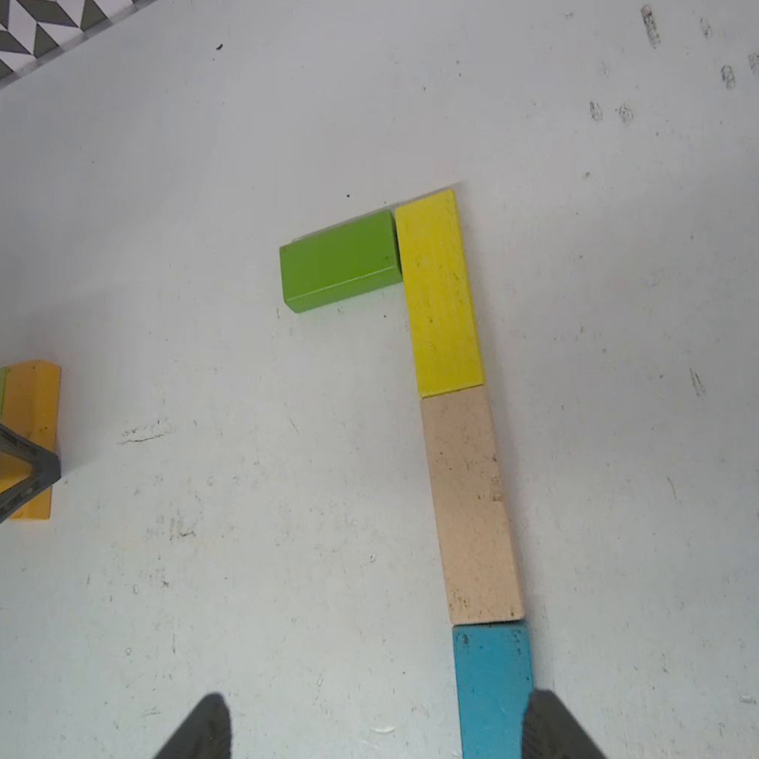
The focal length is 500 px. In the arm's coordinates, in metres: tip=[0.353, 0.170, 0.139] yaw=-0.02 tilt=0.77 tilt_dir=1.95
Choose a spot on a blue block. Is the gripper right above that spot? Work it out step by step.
Blue block: at (495, 714)
Where the gripper would land: (453, 641)
Error right in the picture ≈ 0.014 m
Error up in the picture ≈ -0.024 m
Picture right, in the arm's axes = (cos(yaw), sin(yaw)) = (cos(-0.02), sin(-0.02)) = (1.000, -0.020)
Picture up, in the arm's axes = (-sin(yaw), cos(yaw)) = (0.020, 1.000)
Move = error right · picture right + error up · picture up = 0.014 · (1.000, -0.020) + (-0.024) · (0.020, 1.000) = (0.014, -0.024) m
Target = tip + move = (0.353, 0.170) + (0.014, -0.024) = (0.367, 0.146) m
Distance to move = √(0.014² + (-0.024)²) = 0.028 m
Lined up (within 0.02 m)? 0.028 ≥ 0.02, so no
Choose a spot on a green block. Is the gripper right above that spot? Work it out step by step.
Green block: at (338, 259)
Where the gripper would land: (453, 641)
Error right in the picture ≈ -0.046 m
Error up in the picture ≈ 0.158 m
Picture right, in the arm's axes = (cos(yaw), sin(yaw)) = (cos(-0.02), sin(-0.02)) = (1.000, -0.020)
Picture up, in the arm's axes = (-sin(yaw), cos(yaw)) = (0.020, 1.000)
Move = error right · picture right + error up · picture up = -0.046 · (1.000, -0.020) + 0.158 · (0.020, 1.000) = (-0.043, 0.159) m
Target = tip + move = (0.353, 0.170) + (-0.043, 0.159) = (0.310, 0.329) m
Distance to move = √((-0.043)² + 0.159²) = 0.165 m
Lined up (within 0.02 m)? 0.165 ≥ 0.02, so no
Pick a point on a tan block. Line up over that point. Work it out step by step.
Tan block: at (471, 505)
Where the gripper would land: (453, 641)
Error right in the picture ≈ 0.009 m
Error up in the picture ≈ 0.048 m
Picture right, in the arm's axes = (cos(yaw), sin(yaw)) = (cos(-0.02), sin(-0.02)) = (1.000, -0.020)
Picture up, in the arm's axes = (-sin(yaw), cos(yaw)) = (0.020, 1.000)
Move = error right · picture right + error up · picture up = 0.009 · (1.000, -0.020) + 0.048 · (0.020, 1.000) = (0.010, 0.048) m
Target = tip + move = (0.353, 0.170) + (0.010, 0.048) = (0.363, 0.218) m
Distance to move = √(0.010² + 0.048²) = 0.049 m
Lined up already (within 0.02 m)? 0.049 ≥ 0.02, so no
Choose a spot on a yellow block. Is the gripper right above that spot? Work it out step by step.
Yellow block: at (438, 292)
Where the gripper would land: (453, 641)
Error right in the picture ≈ 0.000 m
Error up in the picture ≈ 0.137 m
Picture right, in the arm's axes = (cos(yaw), sin(yaw)) = (cos(-0.02), sin(-0.02)) = (1.000, -0.020)
Picture up, in the arm's axes = (-sin(yaw), cos(yaw)) = (0.020, 1.000)
Move = error right · picture right + error up · picture up = 0.000 · (1.000, -0.020) + 0.137 · (0.020, 1.000) = (0.003, 0.137) m
Target = tip + move = (0.353, 0.170) + (0.003, 0.137) = (0.356, 0.307) m
Distance to move = √(0.003² + 0.137²) = 0.137 m
Lined up (within 0.02 m)? 0.137 ≥ 0.02, so no
